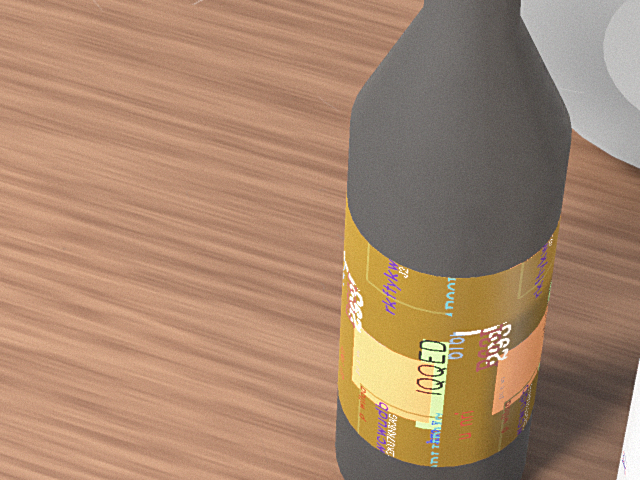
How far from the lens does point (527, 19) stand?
114.4 cm

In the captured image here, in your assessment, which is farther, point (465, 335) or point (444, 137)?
point (465, 335)

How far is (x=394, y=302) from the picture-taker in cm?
88.7

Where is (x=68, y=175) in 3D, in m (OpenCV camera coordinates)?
(-0.109, -0.028, 1.097)

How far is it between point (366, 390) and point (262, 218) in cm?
16.7

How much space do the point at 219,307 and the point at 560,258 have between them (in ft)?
0.48

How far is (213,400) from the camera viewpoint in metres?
1.02

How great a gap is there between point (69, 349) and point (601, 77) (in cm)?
27.6

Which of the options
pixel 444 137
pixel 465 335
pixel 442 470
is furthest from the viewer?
pixel 442 470

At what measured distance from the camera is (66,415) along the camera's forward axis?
1.01 m

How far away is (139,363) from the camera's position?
1.03 metres

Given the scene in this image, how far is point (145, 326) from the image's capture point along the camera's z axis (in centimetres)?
104.3

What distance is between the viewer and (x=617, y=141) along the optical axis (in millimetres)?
1098

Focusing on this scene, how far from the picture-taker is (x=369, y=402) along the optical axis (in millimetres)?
939

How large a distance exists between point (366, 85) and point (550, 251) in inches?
3.54

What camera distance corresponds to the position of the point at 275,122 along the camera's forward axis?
1121mm

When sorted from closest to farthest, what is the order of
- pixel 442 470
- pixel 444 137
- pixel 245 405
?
pixel 444 137 → pixel 442 470 → pixel 245 405

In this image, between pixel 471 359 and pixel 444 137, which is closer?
pixel 444 137

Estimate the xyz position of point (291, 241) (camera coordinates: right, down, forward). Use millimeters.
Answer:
(-12, 1, 1075)

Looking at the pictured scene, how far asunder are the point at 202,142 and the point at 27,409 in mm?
162

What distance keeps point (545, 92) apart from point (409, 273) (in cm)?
8.1

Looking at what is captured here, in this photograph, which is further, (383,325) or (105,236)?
(105,236)

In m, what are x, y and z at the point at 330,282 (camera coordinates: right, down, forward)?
(0.004, 0.018, 1.061)
